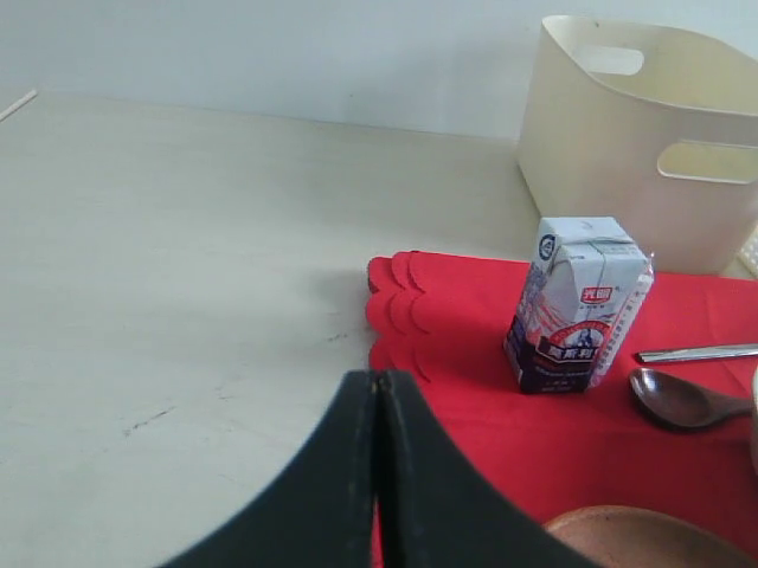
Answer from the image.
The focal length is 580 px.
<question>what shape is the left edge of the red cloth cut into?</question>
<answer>it has a wavy, scalloped edge made of rounded curves.</answer>
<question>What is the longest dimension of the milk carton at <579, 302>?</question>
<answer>Best guess, 4.2 inches.</answer>
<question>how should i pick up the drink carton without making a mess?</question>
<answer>grip it gently by its sides and keep it upright so you don't squeeze any liquid out.</answer>
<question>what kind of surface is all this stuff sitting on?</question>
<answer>it's a pale, whitish tabletop with a few dark scuff marks.</answer>
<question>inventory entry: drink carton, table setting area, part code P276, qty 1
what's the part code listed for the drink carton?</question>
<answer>the part code listed for it is P276.</answer>
